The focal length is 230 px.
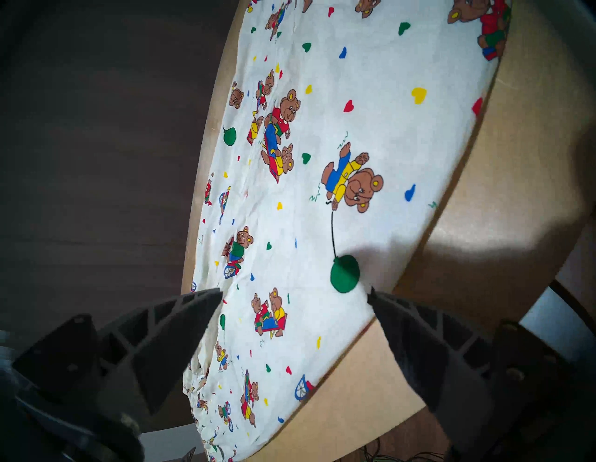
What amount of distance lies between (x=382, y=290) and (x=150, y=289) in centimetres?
153.1

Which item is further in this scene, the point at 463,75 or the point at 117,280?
the point at 117,280

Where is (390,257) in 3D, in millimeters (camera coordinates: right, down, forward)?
(55, 16, 126)

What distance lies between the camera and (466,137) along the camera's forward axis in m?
0.094

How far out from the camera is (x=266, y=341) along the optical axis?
236 mm

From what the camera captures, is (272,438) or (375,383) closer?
(375,383)

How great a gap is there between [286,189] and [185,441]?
6.770ft

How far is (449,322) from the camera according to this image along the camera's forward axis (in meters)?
0.070

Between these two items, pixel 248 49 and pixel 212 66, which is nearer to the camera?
pixel 248 49

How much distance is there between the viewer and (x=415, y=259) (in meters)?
0.115

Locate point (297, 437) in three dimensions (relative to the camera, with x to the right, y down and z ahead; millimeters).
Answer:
(2, 206, 194)

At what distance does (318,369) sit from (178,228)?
120.3cm

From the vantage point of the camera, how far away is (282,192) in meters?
0.218

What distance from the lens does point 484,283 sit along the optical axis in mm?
88

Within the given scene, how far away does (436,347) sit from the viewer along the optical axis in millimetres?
62

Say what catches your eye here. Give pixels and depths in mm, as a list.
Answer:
- cloth [355,129]: 149 mm

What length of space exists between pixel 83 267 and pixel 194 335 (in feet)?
4.716

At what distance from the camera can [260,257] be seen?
0.808 ft
